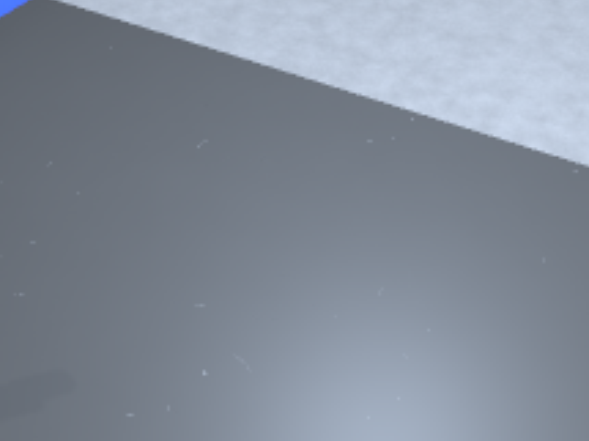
- How far are the surface at (412, 245) and the surface at (587, 89) from each other? Answer in a sentence.
- They're about 1500 millimeters apart.
- distance from camera to the surface at (502, 195)? Answer in a sentence.
- The camera is 650 millimeters from the surface at (502, 195).
- Give me the range from the camera to the surface at (412, 245). Answer in a sentence.
- I'd estimate 618 millimeters.
- Work out how much farther the surface at (154, 206) lies from the camera than the surface at (157, 393) does. Tell me briefly.
- Just about 145 millimeters.
- Depth to the surface at (20, 78), please. Tell me briefly.
- About 846 millimeters.
- Need the closer of the surface at (587, 89) and the surface at (176, 425) to the camera. Tell me briefly.
- The surface at (176, 425).
- How far are the surface at (20, 78) and the surface at (176, 425) from each other? Tell me briefly.
- About 473 millimeters.
